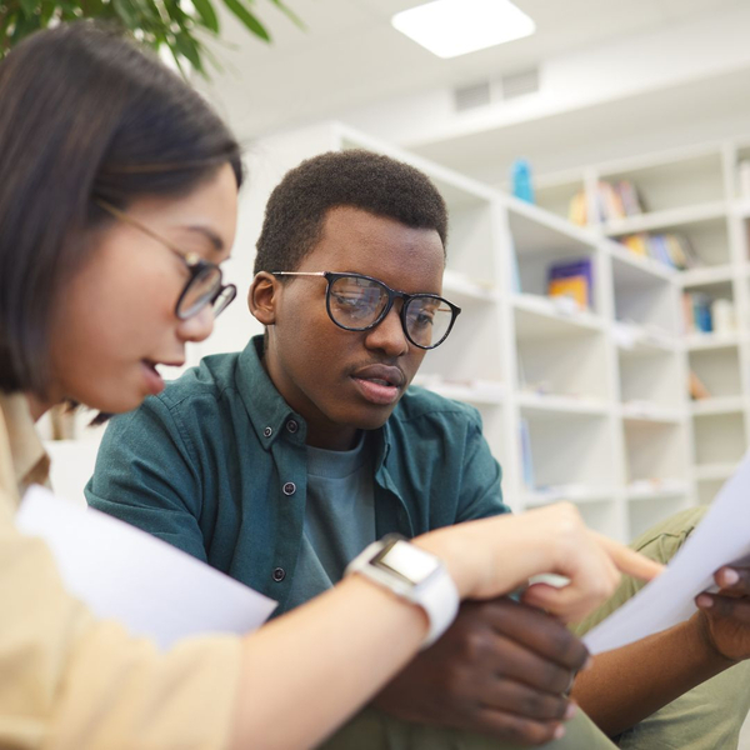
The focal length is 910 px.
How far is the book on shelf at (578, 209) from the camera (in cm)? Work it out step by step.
Edges: (581, 189), (581, 226)
Real size ≈ 21.7 cm
Size in pixels = 226 - 189 = 37 px
Depth = focal length * real size / size in pixels = 910 * 21.7 / 37 = 533.7 cm
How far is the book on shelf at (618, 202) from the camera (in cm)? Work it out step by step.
Edges: (598, 200), (642, 200)
Real size ≈ 25.7 cm
Size in pixels = 642 - 598 = 44 px
Depth = focal length * real size / size in pixels = 910 * 25.7 / 44 = 531.5 cm
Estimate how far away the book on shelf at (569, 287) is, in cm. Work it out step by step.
Edges: (584, 259), (584, 308)
Real size ≈ 19.8 cm
Size in pixels = 308 - 259 = 49 px
Depth = focal length * real size / size in pixels = 910 * 19.8 / 49 = 367.7 cm
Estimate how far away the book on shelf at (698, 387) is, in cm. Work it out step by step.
Edges: (689, 371), (705, 398)
Real size ≈ 17.7 cm
Size in pixels = sqrt((705 - 689)^2 + (398 - 371)^2) = 31 px
Depth = focal length * real size / size in pixels = 910 * 17.7 / 31 = 519.6 cm
